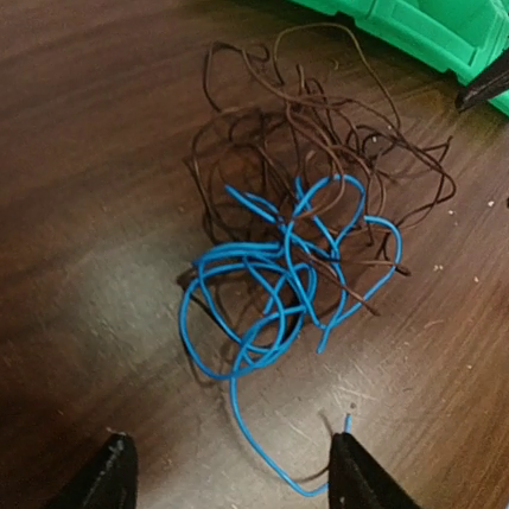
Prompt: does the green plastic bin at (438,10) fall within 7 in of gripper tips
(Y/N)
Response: N.

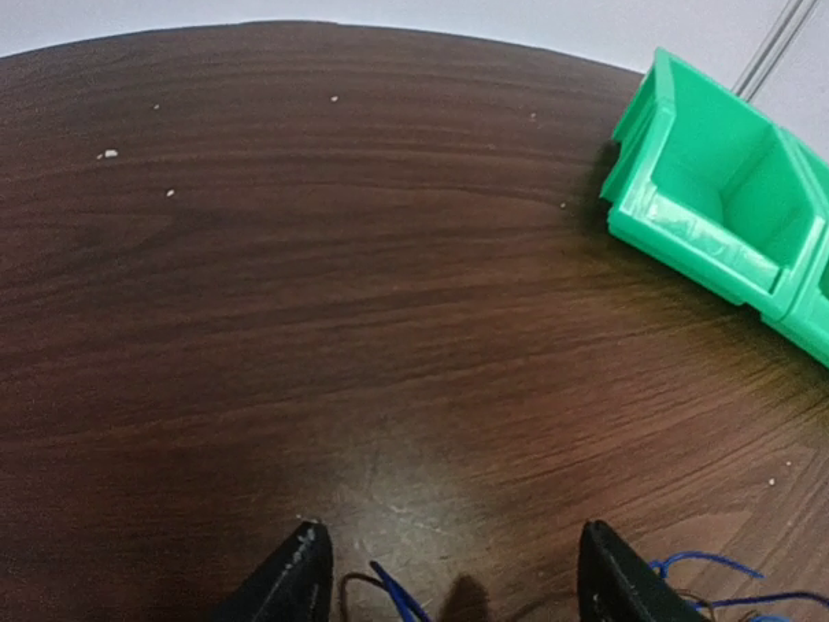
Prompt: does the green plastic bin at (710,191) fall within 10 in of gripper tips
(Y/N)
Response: N.

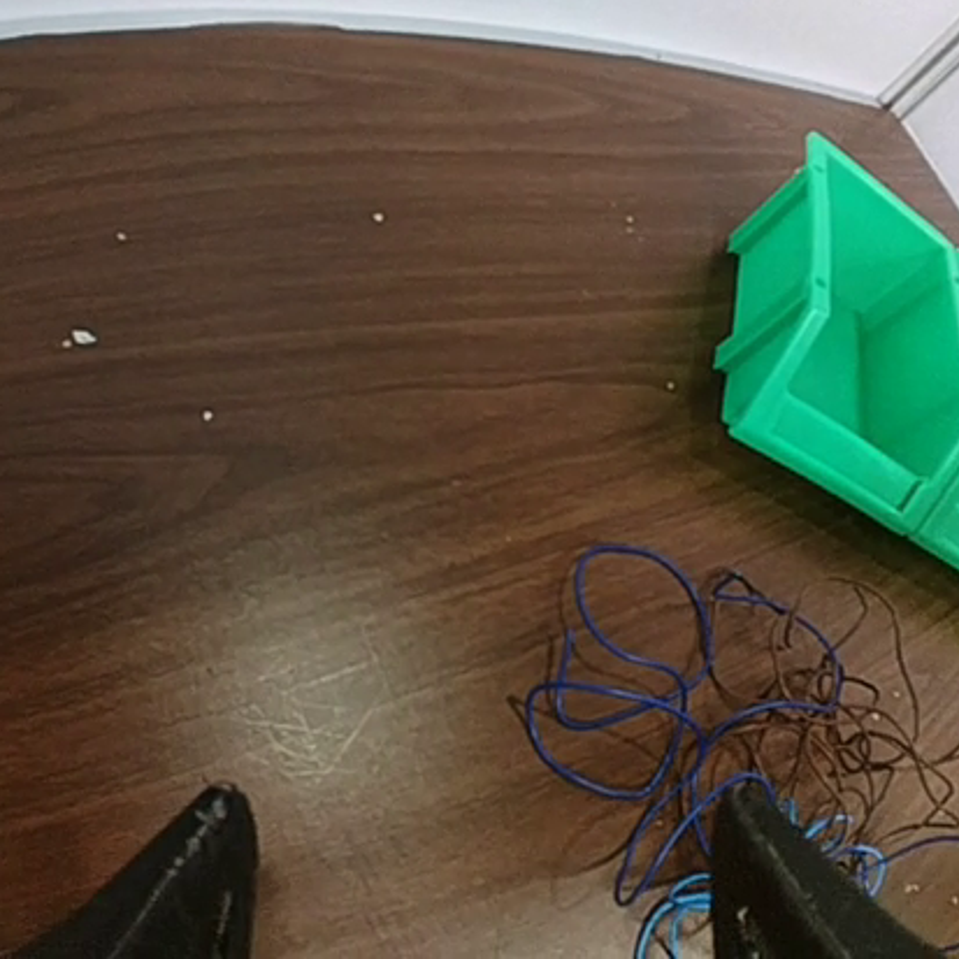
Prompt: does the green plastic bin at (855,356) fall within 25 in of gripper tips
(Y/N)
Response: Y.

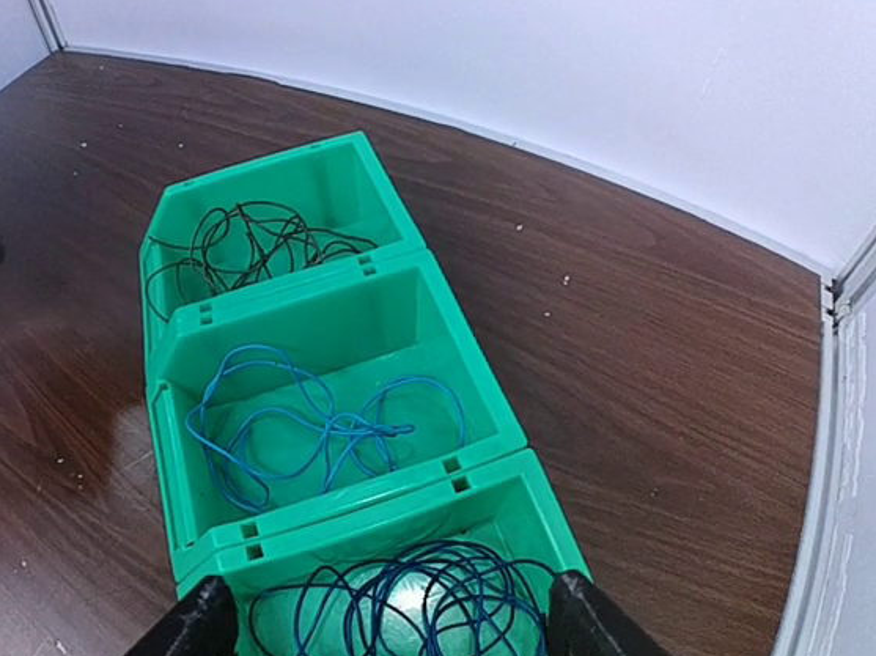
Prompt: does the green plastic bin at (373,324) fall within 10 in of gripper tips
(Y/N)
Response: Y.

